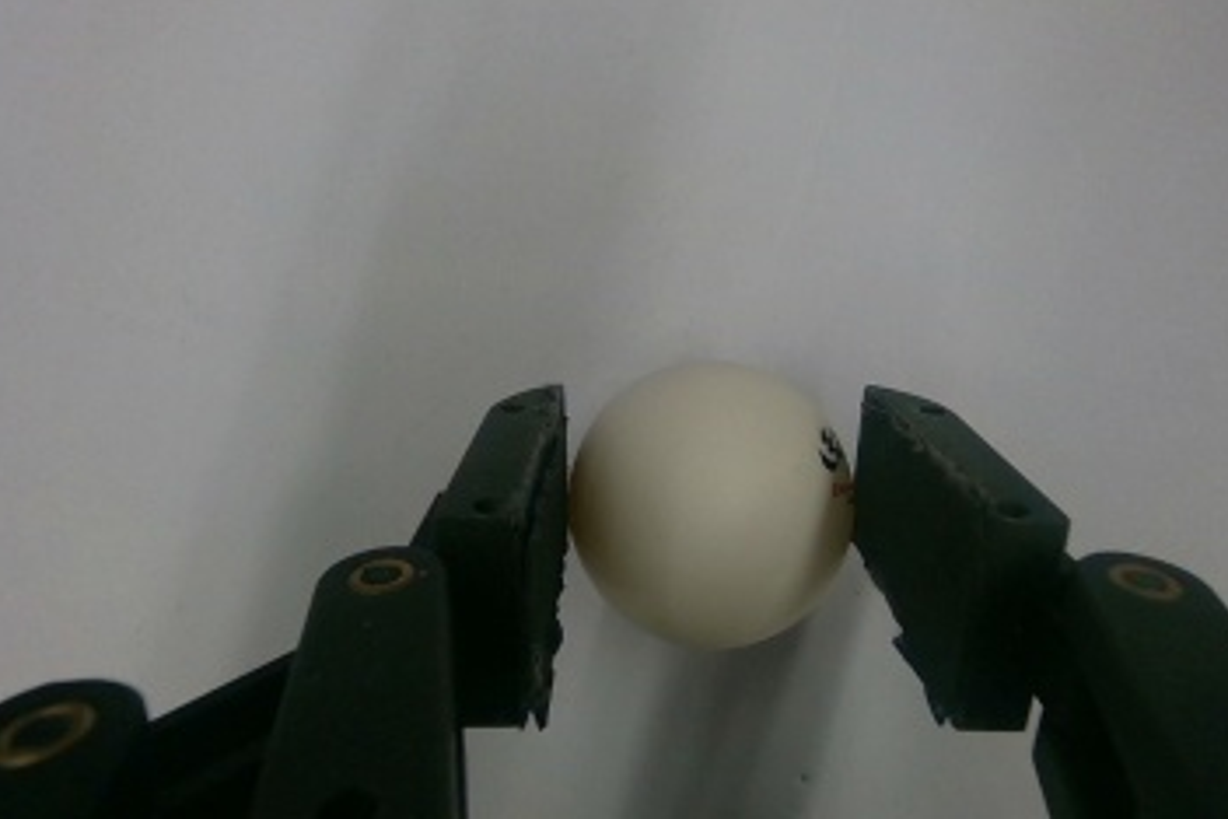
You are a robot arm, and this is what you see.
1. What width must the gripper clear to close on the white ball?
approximately 33 millimeters
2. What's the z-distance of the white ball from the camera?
approximately 82 millimeters
